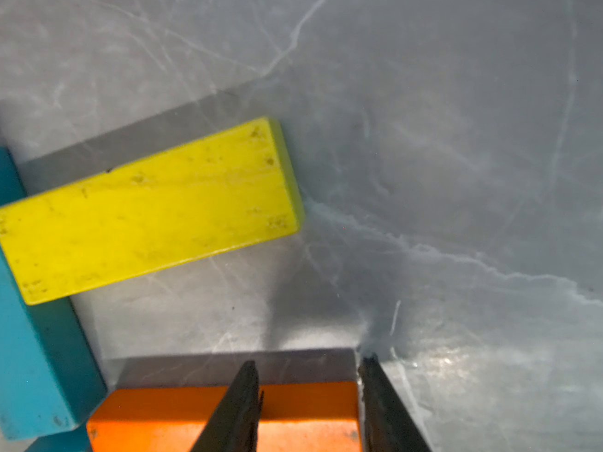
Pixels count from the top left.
The lateral shift required before the jaws line up with the orange side block seen at x=144, y=427 is 2.2 in left.
To line the gripper up with the yellow block seen at x=205, y=199, it should move 1.2 in left and 2.0 in up.
The forward distance from the fingertips along the gripper's axis to the yellow block seen at x=205, y=199 is 0.5 in.
